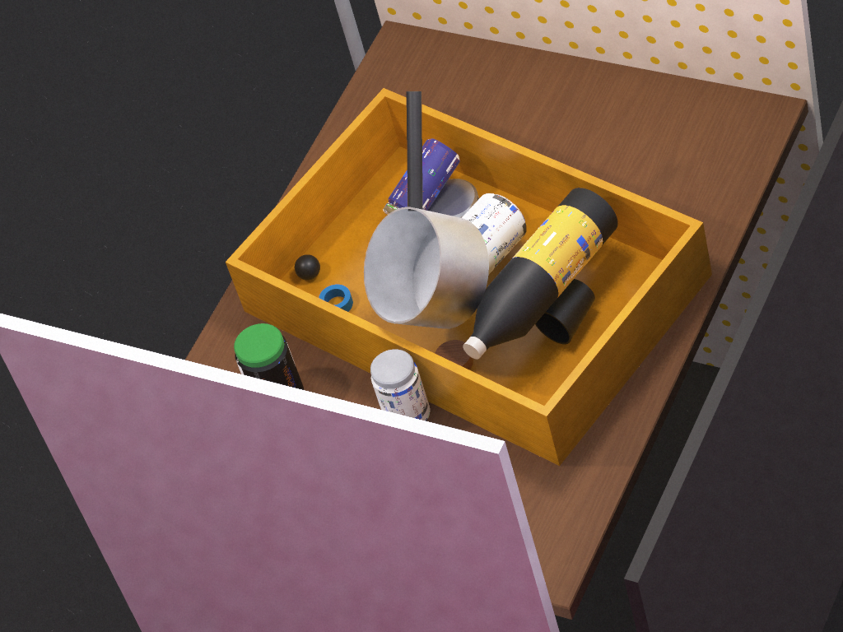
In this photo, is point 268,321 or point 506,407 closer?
point 506,407

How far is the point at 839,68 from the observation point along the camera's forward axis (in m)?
5.295

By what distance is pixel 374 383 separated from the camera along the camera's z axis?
389.1cm

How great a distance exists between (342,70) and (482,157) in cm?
143.4

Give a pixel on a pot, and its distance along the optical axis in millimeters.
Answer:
[424,253], 3999 millimeters

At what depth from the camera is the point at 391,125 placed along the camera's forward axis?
427.1 centimetres

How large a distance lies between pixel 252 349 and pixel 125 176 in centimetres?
162.9

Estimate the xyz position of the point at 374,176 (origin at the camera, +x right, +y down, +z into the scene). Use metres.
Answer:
(-0.075, -0.221, 4.283)

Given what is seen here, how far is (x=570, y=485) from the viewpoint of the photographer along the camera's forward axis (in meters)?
3.838

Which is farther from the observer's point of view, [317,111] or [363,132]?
[317,111]

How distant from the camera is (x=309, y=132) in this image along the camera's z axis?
5.465 metres

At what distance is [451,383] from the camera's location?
3.887 metres

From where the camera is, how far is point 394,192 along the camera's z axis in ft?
13.583

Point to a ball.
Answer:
(307,267)

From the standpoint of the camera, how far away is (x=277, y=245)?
4142mm

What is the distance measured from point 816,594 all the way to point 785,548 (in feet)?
0.872

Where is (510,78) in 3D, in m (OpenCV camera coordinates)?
(0.144, -0.384, 4.364)

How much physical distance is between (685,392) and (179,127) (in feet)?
4.247

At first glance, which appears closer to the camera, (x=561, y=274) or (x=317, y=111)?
(x=561, y=274)
